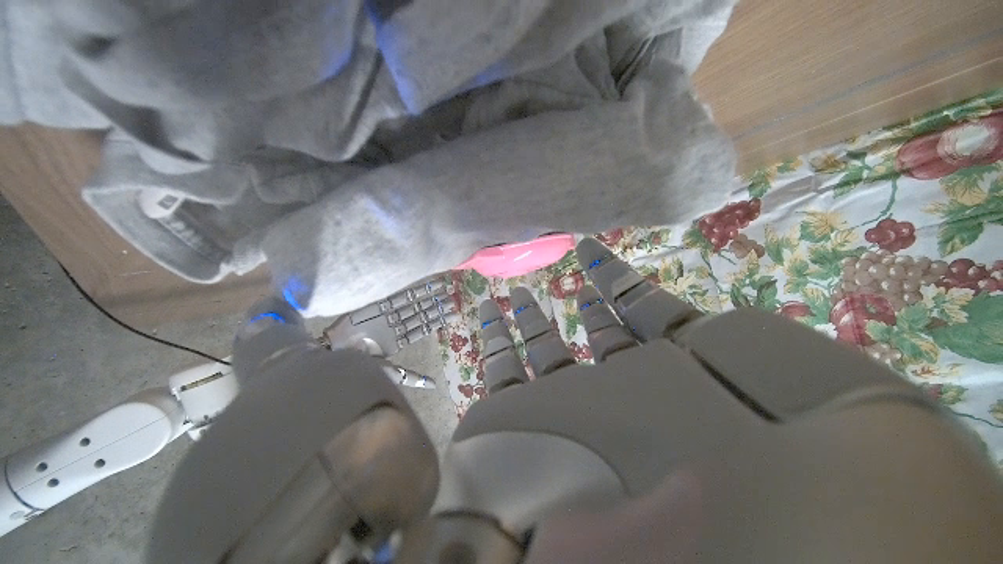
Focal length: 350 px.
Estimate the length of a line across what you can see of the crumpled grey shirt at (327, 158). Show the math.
Physical size ≈ 23.0 cm
Edges: (102, 158), (735, 158)
Apparent size = 735 - 102 = 633 px
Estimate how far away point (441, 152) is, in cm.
11.6
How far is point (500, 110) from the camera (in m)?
0.12
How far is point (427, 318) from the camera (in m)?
0.72
